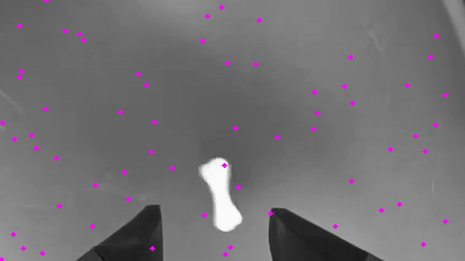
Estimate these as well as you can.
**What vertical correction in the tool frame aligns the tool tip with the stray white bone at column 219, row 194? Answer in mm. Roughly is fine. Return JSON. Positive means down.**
{"down_mm": -1}

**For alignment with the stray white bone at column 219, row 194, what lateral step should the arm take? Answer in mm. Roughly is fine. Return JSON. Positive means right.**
{"right_mm": 3}

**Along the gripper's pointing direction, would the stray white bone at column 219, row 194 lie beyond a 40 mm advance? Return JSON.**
{"value": false}

